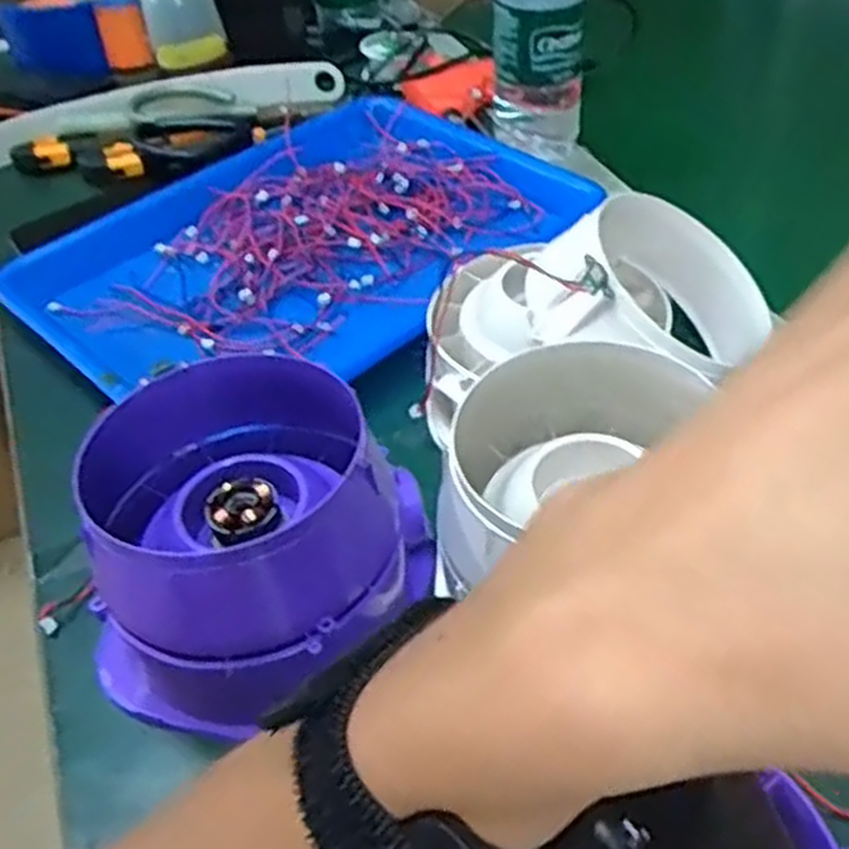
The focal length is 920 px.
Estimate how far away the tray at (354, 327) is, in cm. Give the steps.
Endpoints: (0, 297), (602, 190)
Real size ≈ 41.1 cm
Size in the image = √((602 - 0)² + (297 - 190)²) = 611 px
Depth = focal length · real size / size in the image = 920 · 41.1 / 611 = 61.9 cm
